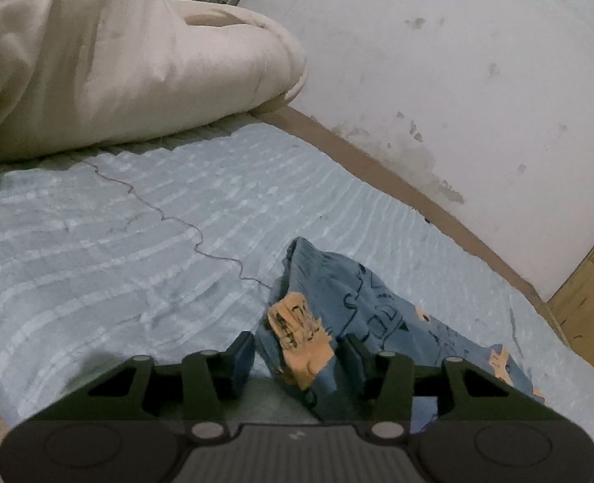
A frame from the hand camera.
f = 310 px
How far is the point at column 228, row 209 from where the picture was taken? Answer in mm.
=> ~264 millimetres.
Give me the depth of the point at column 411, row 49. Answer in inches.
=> ~44.9 inches.
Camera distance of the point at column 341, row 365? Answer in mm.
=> ~132 millimetres.
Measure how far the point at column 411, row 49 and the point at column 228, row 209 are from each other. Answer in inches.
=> ~53.6 inches.
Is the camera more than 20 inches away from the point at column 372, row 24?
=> Yes.
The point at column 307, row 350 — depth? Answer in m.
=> ~0.134 metres.
